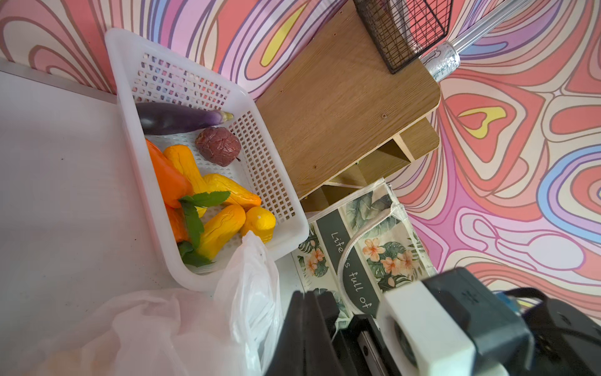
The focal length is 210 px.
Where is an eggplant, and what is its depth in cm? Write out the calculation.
Position in the image: (163, 118)
Edge pixels: (184, 106), (184, 132)
Apparent size = 132 − 106 = 26 px
Actual size ≈ 4.5 cm
Distance = focal length × actual size / apparent size = 210 × 4.5 / 26 = 36.3 cm
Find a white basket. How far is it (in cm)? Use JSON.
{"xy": [155, 75], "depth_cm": 34.9}
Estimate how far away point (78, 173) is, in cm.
26.5
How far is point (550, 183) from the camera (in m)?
0.535
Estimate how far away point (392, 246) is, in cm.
40.5
